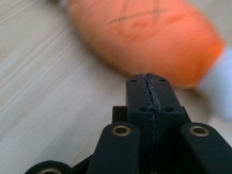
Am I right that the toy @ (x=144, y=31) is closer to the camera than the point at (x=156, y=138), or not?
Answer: no
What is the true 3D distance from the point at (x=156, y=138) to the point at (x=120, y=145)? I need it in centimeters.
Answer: 2.0 cm
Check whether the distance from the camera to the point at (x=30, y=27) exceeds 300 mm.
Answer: no
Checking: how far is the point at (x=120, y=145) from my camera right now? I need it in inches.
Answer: 2.6 in
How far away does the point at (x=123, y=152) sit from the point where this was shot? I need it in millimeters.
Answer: 63 mm
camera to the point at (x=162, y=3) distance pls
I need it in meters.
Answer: 0.149 m
